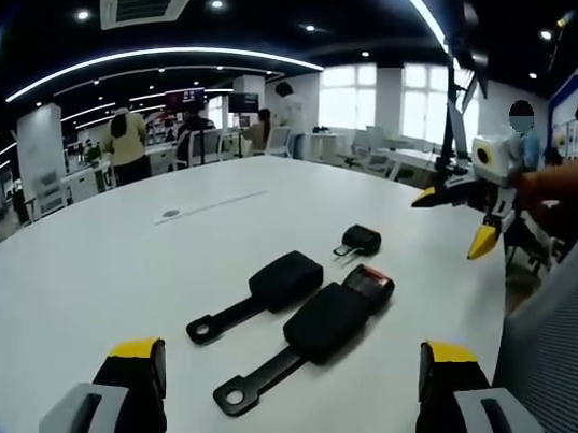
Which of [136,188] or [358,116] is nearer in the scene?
[136,188]

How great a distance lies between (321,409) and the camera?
0.400 ft

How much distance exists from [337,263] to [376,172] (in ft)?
8.659

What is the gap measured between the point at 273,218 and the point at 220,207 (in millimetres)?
135

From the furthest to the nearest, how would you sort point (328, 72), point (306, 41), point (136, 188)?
point (328, 72)
point (306, 41)
point (136, 188)

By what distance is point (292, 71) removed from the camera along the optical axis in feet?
16.749

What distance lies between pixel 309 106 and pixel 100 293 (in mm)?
5765

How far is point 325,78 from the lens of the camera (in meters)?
4.638

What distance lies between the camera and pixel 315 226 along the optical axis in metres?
0.401

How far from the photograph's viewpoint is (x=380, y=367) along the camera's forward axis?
5.99 inches

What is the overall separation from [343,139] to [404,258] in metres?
4.391

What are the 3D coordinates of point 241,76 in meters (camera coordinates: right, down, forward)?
(-1.276, -3.838, 5.290)

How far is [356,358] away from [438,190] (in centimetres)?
25.8

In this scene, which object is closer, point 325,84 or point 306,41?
point 306,41

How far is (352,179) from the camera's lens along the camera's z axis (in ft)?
2.310

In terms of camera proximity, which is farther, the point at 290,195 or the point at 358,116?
the point at 358,116

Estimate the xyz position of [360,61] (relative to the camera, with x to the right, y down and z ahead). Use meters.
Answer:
(1.488, -3.329, 3.873)

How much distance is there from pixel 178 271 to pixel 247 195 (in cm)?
31.4

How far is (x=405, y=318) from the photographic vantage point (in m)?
0.202

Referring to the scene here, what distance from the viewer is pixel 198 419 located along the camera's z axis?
0.108 m

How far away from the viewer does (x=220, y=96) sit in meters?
5.607

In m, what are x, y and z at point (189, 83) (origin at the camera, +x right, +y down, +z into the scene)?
(-2.769, -3.825, 5.217)

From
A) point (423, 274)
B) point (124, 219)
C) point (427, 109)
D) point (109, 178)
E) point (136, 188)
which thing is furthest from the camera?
point (427, 109)
